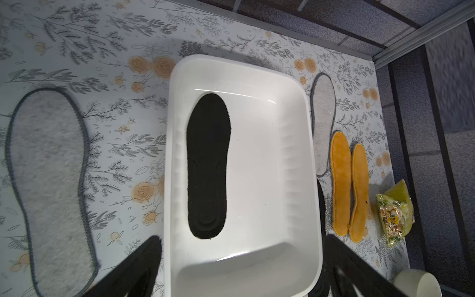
To line up with the gripper, the black insole near (208, 129) must be moved to the right in this image.
The side of the image the grey felt insole near (322, 96) must move toward to reach the black insole near (208, 129) is the left.
the black insole near (208, 129) is the destination; in depth from the camera, the grey felt insole near (322, 96) goes closer
